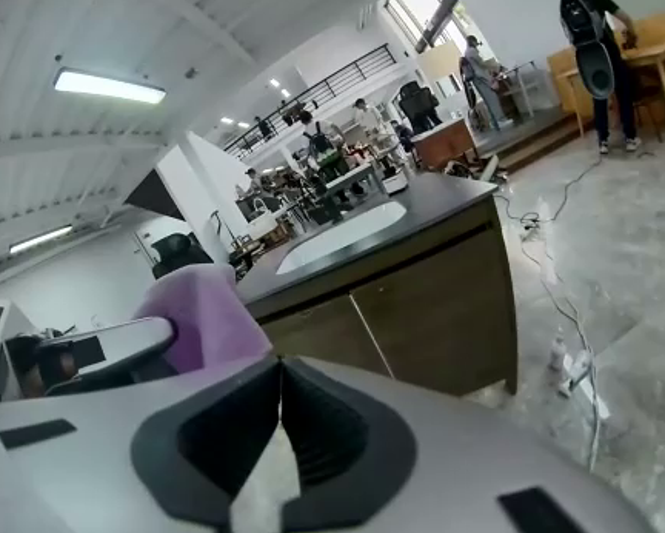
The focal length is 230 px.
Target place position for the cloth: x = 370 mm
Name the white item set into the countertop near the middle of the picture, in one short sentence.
It is a white sink basin.

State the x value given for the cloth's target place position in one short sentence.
The target x value is 370 mm.

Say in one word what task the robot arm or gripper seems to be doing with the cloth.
Handling

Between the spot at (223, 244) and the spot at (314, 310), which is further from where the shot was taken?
spot at (223, 244)

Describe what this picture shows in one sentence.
A tilted view from a gripper shows a purple cloth near a dark-topped counter with a sink, in a large, bright workspace with people and equipment in the background.

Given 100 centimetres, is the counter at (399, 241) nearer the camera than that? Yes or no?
Yes.

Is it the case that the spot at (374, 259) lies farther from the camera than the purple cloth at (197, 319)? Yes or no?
Yes.

